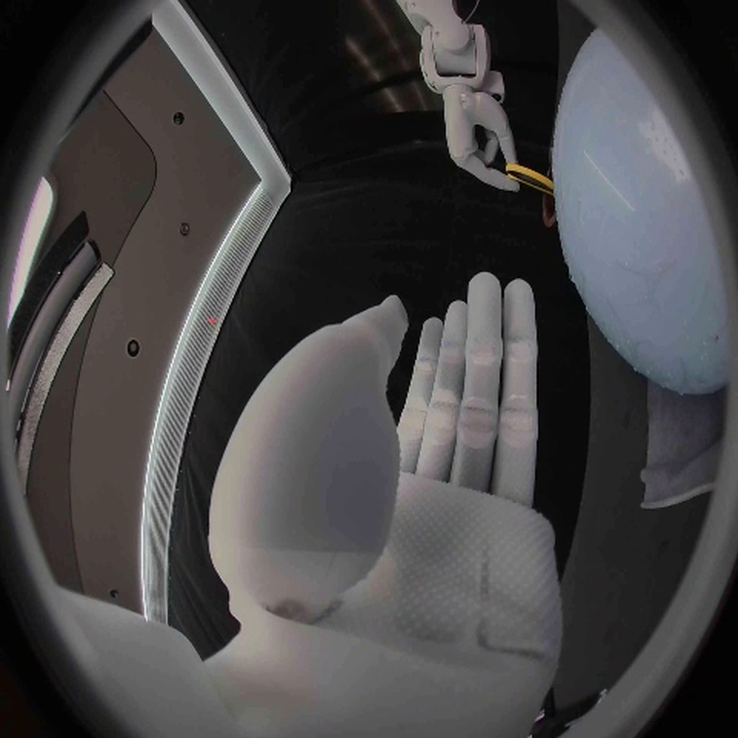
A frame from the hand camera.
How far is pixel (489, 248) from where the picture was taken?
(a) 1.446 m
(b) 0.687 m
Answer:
(b) 0.687 m
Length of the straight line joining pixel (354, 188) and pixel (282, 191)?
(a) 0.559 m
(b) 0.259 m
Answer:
(a) 0.559 m
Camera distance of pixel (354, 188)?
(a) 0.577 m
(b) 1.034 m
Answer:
(b) 1.034 m
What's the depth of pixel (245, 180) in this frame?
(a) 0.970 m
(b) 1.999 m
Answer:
(a) 0.970 m
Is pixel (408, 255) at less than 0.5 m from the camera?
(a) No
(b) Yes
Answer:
(a) No
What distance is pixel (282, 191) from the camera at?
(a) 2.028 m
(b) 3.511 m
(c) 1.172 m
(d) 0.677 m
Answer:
(c) 1.172 m
